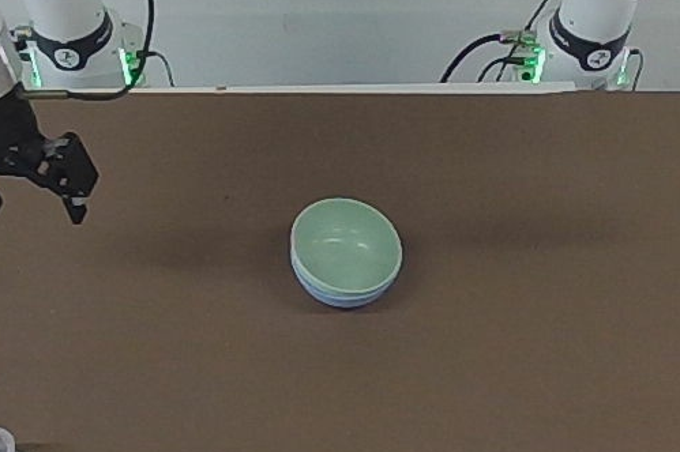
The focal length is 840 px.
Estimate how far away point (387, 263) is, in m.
1.027
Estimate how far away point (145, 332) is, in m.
1.003
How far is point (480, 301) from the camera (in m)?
1.043
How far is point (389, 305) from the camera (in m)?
1.033
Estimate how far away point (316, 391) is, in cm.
96.6
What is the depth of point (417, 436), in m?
0.936
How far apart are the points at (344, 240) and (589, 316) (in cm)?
31.7
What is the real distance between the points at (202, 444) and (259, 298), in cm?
20.0
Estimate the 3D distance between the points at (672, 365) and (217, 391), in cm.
53.6
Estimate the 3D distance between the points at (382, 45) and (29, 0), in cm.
95.4
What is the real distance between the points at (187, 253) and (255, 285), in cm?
10.1
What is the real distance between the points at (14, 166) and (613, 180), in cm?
78.4
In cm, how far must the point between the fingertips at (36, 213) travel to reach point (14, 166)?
9.1
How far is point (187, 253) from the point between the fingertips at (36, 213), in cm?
25.9
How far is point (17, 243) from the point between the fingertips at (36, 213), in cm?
26.0
